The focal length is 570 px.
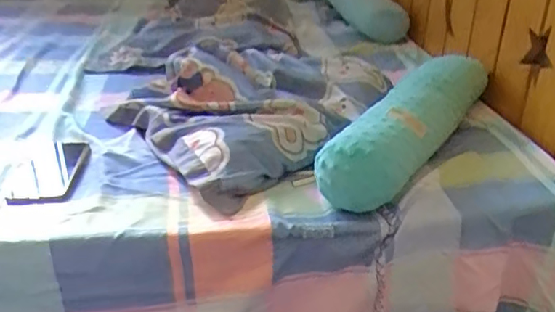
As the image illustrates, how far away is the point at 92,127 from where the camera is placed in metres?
0.986

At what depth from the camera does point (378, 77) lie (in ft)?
3.316

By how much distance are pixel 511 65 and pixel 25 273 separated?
2.634ft

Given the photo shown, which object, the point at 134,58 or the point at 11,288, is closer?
the point at 11,288

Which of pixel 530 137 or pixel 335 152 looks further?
pixel 530 137

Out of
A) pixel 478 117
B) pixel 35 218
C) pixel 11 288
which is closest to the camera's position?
pixel 11 288

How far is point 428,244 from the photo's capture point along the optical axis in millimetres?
684

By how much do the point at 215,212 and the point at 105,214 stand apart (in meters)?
0.134

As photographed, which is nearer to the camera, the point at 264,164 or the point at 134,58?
the point at 264,164

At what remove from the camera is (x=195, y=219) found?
0.698 metres

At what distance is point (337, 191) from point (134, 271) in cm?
25.6

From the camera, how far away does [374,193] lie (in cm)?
67.1

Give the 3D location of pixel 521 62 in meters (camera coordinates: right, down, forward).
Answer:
(0.398, -0.152, 0.933)

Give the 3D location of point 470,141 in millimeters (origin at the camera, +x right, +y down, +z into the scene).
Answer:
(299, -22, 885)

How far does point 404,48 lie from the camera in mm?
1264

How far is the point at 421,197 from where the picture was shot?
70.4 cm

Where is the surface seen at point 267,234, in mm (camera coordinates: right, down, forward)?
(-11, 91, 666)

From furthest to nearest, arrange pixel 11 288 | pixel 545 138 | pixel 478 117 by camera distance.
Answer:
1. pixel 478 117
2. pixel 545 138
3. pixel 11 288

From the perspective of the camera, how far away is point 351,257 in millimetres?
689

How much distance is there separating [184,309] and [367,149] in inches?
11.55

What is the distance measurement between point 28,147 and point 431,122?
0.592 meters

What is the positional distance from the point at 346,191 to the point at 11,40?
1007 millimetres

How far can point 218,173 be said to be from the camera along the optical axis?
73.4 centimetres
